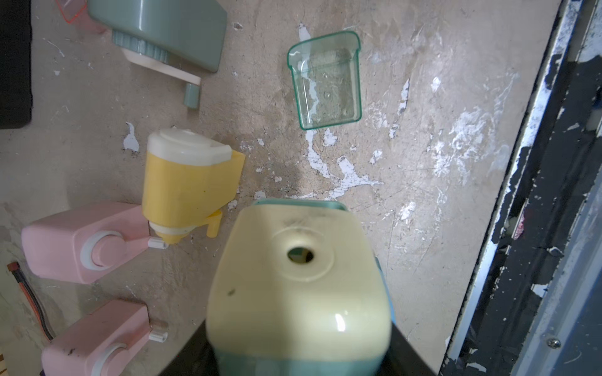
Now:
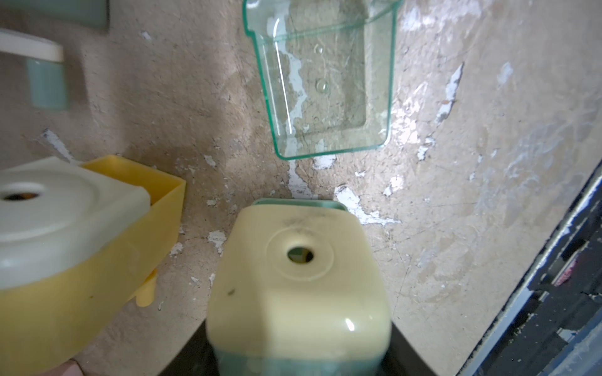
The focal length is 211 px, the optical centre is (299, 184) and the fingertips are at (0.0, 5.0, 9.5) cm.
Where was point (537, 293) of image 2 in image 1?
[502, 246]
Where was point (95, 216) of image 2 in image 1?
[214, 148]
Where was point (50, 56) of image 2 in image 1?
[196, 82]
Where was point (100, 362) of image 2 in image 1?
[163, 307]
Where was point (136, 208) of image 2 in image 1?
[226, 154]
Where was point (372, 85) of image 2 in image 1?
[356, 93]
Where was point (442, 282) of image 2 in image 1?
[422, 235]
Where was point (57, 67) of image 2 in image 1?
[198, 87]
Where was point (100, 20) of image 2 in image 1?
[216, 66]
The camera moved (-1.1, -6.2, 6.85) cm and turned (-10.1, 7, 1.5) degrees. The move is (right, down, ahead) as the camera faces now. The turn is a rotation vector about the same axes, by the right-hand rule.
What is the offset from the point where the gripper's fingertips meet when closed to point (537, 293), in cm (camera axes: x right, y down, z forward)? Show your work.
Same point in image 1: (502, 246)
Lens distortion: small
Corrected for the turn = (502, 246) rotated by (10.1, -7, -1.5) degrees = (453, 199)
Disparity in y = 199 - 293 = -94 px
Pixels from centre = 199 - 184 = 15 px
Depth = (focal length * move down - pixels from centre * move ahead) / disparity = (211 * (-6.2) - 15 * 6.85) / (-94) = (-1308.2 - 102.75) / (-94) = -1410.95 / (-94) = 15.0 cm
Right of the camera ~ 17.1 cm
Down from the camera ~ 7.3 cm
From the fingertips = (right, down, depth) - fingertips = (17.1, 7.3, 15.0) - (0.0, 5.0, 9.5) = (17.1, 2.3, 5.5) cm
Is that point where the fingertips would close? no
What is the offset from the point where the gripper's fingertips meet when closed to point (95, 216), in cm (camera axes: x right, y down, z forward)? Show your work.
Same point in image 1: (214, 148)
Lens distortion: small
Corrected for the turn = (214, 148) rotated by (10.1, -7, -1.5) degrees = (176, 107)
Disparity in y = 107 - 216 = -109 px
Pixels from centre = 107 - 184 = -77 px
Depth = (focal length * move down - pixels from centre * move ahead) / disparity = (211 * (-6.2) - (-77) * 6.85) / (-109) = (-1308.2 - (-527.45)) / (-109) = -780.75 / (-109) = 7.2 cm
Right of the camera = (x - centre x) * depth / focal length = (95 - 299) * 7.2 / 211 = -7.0 cm
Down from the camera = (y - centre y) * depth / focal length = (216 - 184) * 7.2 / 211 = 1.1 cm
From the fingertips = (right, down, depth) - fingertips = (-7.0, 1.1, 7.2) - (0.0, 5.0, 9.5) = (-7.0, -3.9, -2.3) cm
Is that point where the fingertips would close? no
